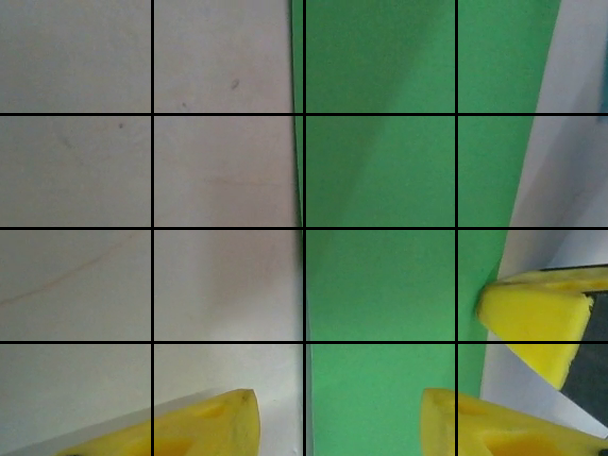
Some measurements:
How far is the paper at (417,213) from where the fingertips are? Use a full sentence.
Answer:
The paper at (417,213) lies roughly 6.4 cm from the fingertips.
